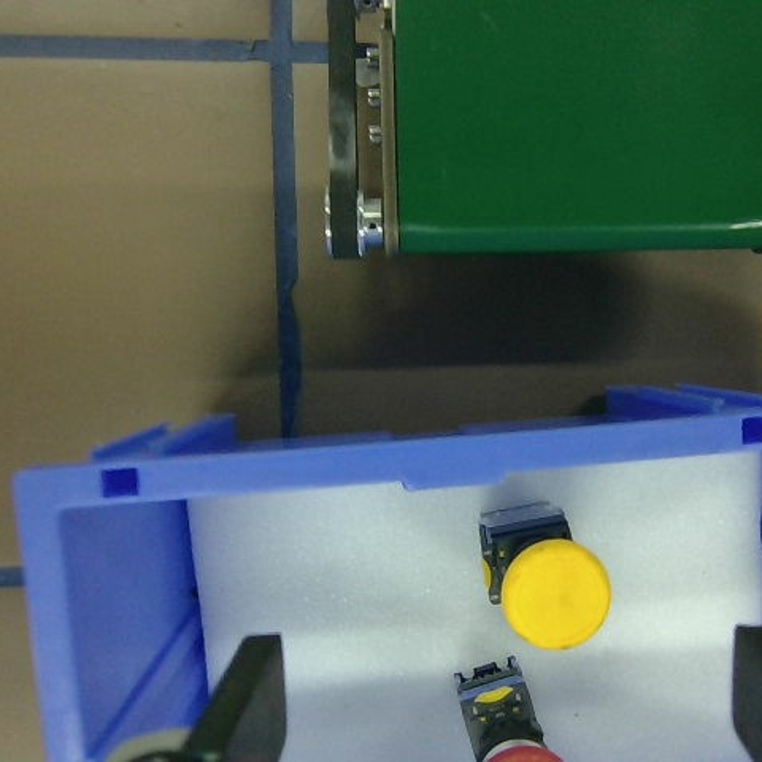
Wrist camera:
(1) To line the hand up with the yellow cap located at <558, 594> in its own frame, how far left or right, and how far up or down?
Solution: 0.026 meters right / 0.029 meters down.
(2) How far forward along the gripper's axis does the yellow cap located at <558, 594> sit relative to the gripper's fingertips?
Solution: 0.098 meters.
